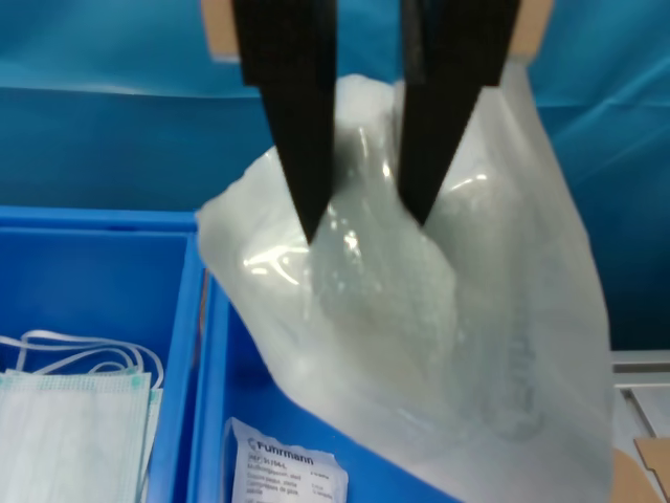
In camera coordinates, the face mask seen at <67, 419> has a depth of 367 mm.
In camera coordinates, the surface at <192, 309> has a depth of 294 mm.
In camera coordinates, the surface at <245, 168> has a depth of 491 mm.
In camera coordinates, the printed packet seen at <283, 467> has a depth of 331 mm.
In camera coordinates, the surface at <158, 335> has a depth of 392 mm.
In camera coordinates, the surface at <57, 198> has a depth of 500 mm.
